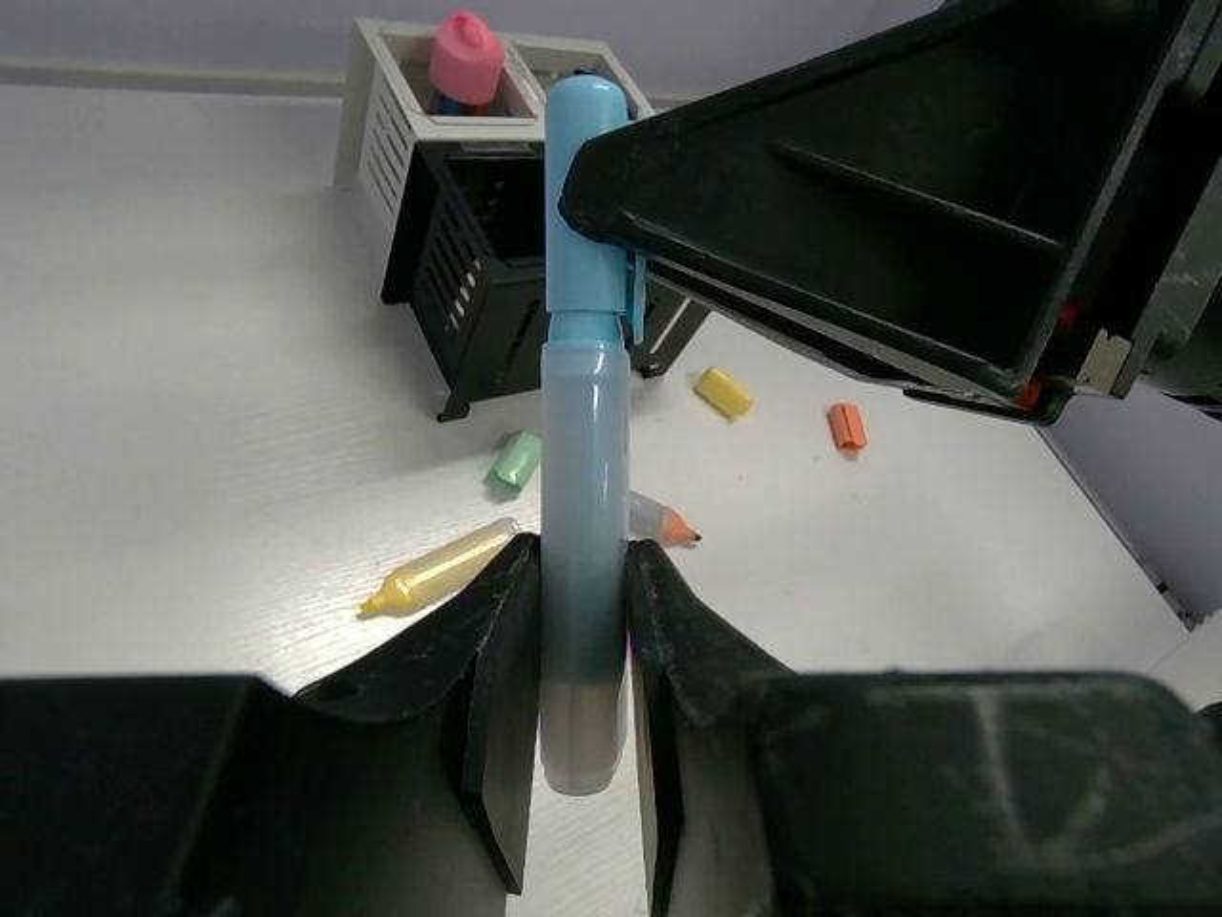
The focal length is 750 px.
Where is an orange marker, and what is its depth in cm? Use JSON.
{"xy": [846, 419], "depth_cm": 61.7}
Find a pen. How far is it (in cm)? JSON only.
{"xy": [583, 367], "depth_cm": 12.3}
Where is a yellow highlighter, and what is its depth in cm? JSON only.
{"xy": [430, 577], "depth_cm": 40.8}
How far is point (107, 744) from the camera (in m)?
0.03
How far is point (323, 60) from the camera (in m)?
0.60
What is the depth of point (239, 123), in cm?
53.6
